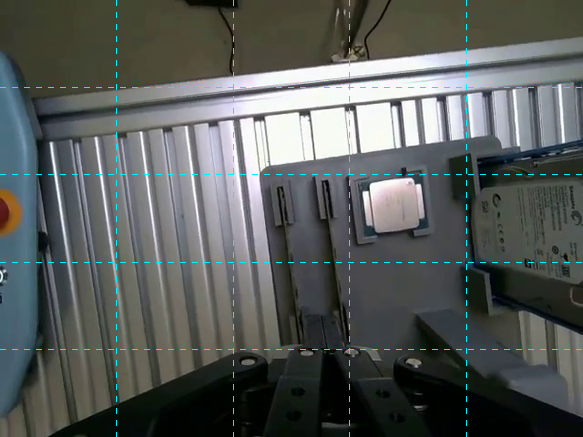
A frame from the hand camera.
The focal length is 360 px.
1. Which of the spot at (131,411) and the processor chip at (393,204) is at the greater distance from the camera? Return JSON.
{"answer": "processor chip at (393,204)"}
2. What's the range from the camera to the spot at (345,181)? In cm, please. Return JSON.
{"answer_cm": 30}
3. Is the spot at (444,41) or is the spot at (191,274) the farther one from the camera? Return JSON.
{"answer": "spot at (444,41)"}
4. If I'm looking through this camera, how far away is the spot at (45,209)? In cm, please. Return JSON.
{"answer_cm": 31}
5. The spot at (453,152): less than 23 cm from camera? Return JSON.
{"answer": false}
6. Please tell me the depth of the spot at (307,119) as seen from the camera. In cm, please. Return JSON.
{"answer_cm": 32}
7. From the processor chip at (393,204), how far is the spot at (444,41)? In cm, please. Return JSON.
{"answer_cm": 110}
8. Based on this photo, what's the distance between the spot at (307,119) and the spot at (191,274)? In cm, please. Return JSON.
{"answer_cm": 17}
